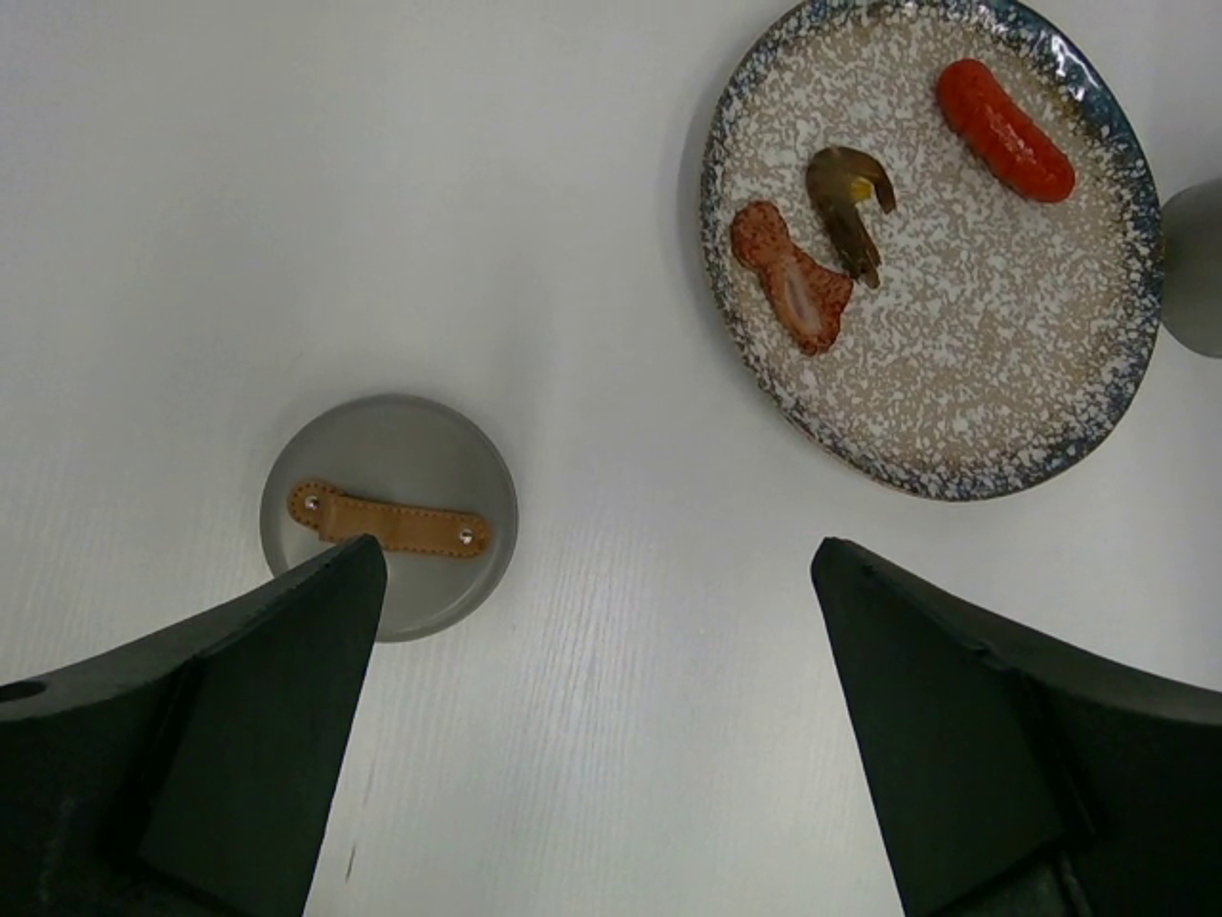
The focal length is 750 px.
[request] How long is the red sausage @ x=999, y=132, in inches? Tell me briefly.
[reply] Along its longest axis, the red sausage @ x=999, y=132 measures 3.6 inches.
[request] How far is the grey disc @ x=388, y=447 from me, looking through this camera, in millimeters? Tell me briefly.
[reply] The camera is separated from the grey disc @ x=388, y=447 by 314 millimeters.
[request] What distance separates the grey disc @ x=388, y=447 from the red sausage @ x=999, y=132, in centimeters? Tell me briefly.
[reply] The straight-line distance between the grey disc @ x=388, y=447 and the red sausage @ x=999, y=132 is 34.1 centimeters.
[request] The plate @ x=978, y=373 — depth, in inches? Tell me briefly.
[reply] The plate @ x=978, y=373 lies at roughly 15.6 inches from the camera.
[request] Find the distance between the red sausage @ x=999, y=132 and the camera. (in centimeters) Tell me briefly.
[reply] The distance between the lens and the red sausage @ x=999, y=132 is 37.8 centimeters.
